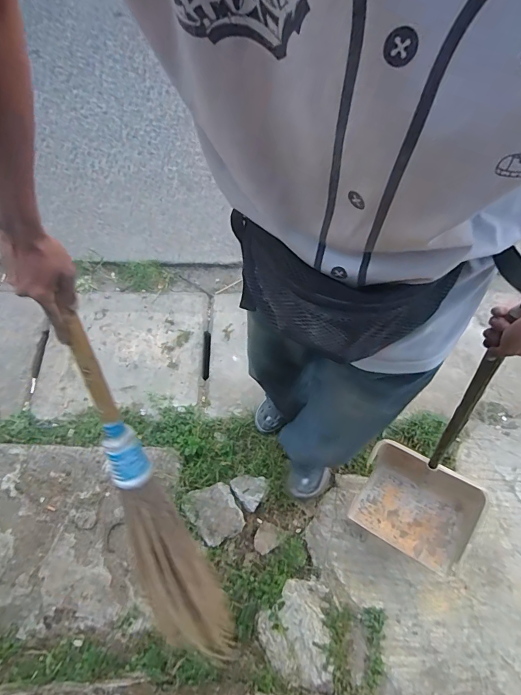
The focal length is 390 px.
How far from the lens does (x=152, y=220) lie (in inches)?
64.36

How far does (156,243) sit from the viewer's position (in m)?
1.582

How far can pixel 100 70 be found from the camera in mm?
2016

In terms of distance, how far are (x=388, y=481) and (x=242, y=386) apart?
556 millimetres

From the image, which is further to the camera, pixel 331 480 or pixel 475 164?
pixel 331 480

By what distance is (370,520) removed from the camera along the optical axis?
102.8cm

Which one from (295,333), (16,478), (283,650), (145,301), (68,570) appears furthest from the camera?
(145,301)

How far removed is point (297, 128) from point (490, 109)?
0.347 feet

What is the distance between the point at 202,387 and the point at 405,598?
85.1 cm

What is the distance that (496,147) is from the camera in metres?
0.194

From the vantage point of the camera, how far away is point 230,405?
1340 mm

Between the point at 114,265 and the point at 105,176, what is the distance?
0.476 metres

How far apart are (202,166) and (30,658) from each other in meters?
1.788

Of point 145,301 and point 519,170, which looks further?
point 145,301

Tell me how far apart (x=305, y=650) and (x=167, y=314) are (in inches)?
43.45

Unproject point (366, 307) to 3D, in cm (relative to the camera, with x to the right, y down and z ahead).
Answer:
(9.3, -3.5, 34.6)

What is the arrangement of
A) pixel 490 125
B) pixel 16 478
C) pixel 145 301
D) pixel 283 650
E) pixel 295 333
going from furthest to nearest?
pixel 145 301
pixel 16 478
pixel 283 650
pixel 295 333
pixel 490 125

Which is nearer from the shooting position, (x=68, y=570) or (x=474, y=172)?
(x=474, y=172)

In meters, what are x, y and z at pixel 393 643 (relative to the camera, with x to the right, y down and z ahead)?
(0.319, 0.708, 0.944)

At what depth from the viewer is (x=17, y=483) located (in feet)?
3.797

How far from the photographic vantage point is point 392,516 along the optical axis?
102.1 cm

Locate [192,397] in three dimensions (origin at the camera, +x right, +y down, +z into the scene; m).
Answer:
(-0.235, 0.171, 1.361)

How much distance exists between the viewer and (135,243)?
1.594 m
